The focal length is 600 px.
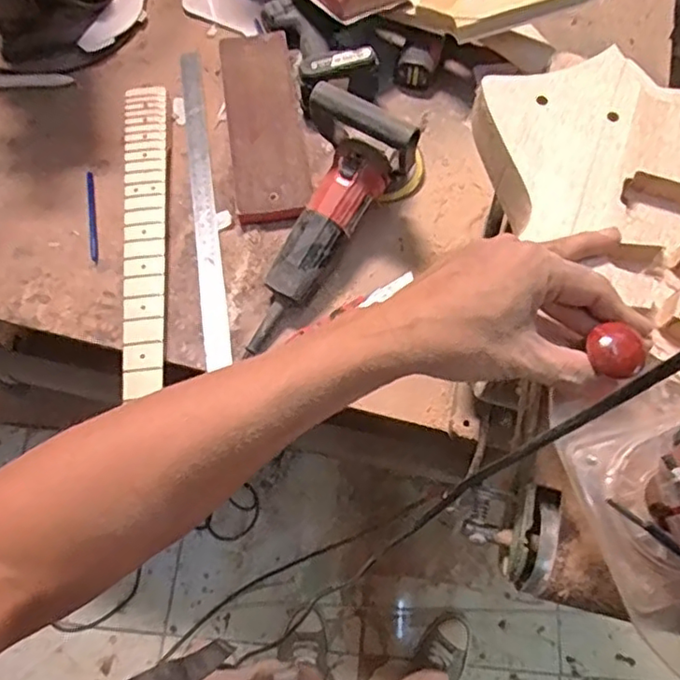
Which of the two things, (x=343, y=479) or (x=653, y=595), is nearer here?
(x=653, y=595)

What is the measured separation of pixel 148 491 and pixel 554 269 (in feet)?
0.786

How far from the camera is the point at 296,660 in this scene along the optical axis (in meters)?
1.162

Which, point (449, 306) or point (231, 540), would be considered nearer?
point (449, 306)

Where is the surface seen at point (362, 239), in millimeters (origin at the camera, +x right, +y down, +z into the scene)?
(29, -127, 762)

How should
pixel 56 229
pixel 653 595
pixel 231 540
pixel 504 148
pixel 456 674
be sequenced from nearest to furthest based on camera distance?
pixel 653 595 < pixel 504 148 < pixel 56 229 < pixel 456 674 < pixel 231 540

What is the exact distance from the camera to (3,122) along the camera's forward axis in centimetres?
82.2

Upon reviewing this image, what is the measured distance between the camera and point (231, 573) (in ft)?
4.193

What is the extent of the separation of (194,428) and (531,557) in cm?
22.6

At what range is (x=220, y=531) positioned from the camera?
128.1 cm

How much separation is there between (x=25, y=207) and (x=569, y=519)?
2.441 feet

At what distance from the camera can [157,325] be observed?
69.5 cm

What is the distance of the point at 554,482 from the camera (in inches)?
15.04

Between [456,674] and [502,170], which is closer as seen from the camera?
[502,170]

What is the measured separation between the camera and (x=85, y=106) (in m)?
0.823

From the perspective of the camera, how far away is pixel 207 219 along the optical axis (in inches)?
29.90

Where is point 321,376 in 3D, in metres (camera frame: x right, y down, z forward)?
(-0.009, 0.019, 0.312)

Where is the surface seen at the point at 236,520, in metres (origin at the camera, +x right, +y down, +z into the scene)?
(-0.221, 0.388, 1.287)

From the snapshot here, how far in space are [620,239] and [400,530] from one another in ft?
3.320

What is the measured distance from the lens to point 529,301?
0.322 m

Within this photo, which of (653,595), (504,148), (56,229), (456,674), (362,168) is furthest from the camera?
(456,674)

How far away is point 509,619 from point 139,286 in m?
0.997

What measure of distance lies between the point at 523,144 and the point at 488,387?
0.223 m
